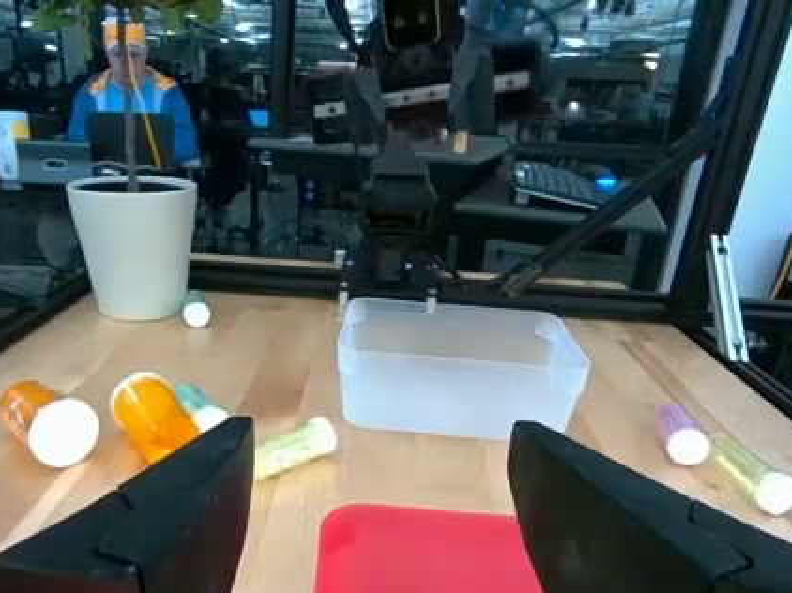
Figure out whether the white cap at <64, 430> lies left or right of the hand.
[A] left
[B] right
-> A
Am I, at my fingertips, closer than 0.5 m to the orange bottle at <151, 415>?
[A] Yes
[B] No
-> A
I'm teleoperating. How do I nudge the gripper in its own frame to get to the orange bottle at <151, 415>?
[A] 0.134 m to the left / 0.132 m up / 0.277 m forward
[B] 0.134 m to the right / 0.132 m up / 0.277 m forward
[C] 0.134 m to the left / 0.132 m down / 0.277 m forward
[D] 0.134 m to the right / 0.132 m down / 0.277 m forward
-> C
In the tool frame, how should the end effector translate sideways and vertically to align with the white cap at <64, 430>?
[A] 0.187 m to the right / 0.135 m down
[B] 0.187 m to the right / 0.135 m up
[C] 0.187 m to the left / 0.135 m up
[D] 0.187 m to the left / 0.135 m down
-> D
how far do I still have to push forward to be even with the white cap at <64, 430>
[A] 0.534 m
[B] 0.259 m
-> B
